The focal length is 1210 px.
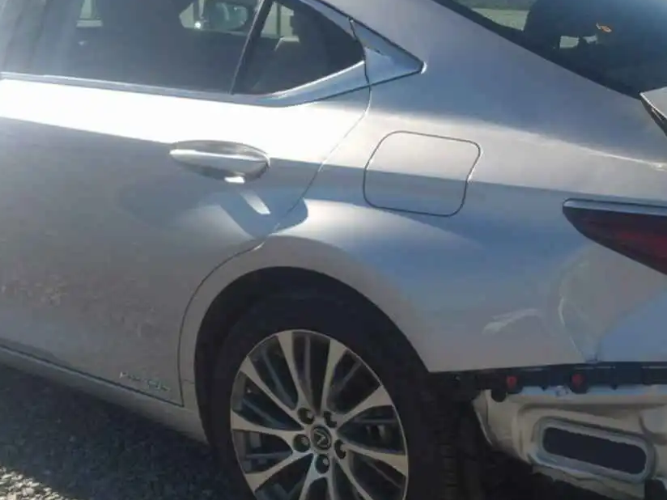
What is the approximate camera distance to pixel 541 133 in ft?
8.83

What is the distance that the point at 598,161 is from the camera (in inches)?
101

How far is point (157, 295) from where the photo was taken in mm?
3296

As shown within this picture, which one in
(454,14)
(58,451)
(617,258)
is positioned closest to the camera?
(617,258)

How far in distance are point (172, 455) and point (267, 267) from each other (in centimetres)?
110

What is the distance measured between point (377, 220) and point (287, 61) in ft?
2.05

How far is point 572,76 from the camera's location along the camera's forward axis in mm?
2811

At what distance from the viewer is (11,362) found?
12.6 ft

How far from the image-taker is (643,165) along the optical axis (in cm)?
253

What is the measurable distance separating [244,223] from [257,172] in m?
0.13

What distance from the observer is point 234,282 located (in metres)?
3.11

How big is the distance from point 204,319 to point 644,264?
1.24 metres

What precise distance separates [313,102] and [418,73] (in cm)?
30

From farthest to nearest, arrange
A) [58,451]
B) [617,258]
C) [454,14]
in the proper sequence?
1. [58,451]
2. [454,14]
3. [617,258]

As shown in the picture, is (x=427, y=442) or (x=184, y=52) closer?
(x=427, y=442)

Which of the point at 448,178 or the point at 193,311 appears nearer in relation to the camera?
the point at 448,178

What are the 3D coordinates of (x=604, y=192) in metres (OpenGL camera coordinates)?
(0.57, 0.12, -2.53)

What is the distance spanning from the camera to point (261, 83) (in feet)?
10.6

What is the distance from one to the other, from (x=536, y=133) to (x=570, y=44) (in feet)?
1.44

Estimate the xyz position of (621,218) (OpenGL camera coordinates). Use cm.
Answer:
(60, 7, -249)

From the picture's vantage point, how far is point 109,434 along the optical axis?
3991 millimetres

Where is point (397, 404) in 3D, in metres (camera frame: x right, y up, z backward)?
(0.15, -0.36, -2.83)

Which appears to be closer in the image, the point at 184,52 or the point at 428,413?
the point at 428,413
